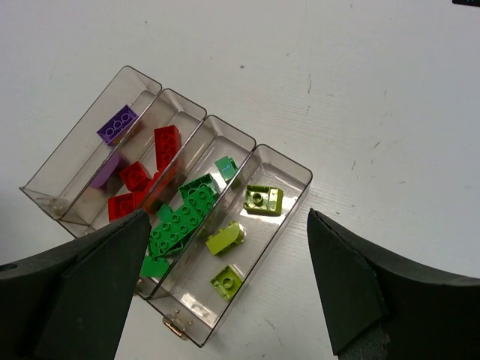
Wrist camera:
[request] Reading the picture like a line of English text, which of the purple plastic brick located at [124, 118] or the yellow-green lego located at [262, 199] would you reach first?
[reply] The purple plastic brick
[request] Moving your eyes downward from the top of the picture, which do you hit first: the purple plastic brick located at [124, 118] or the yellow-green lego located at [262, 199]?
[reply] The purple plastic brick
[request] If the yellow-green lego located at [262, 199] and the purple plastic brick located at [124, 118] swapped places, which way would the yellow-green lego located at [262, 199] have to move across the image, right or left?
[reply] Left
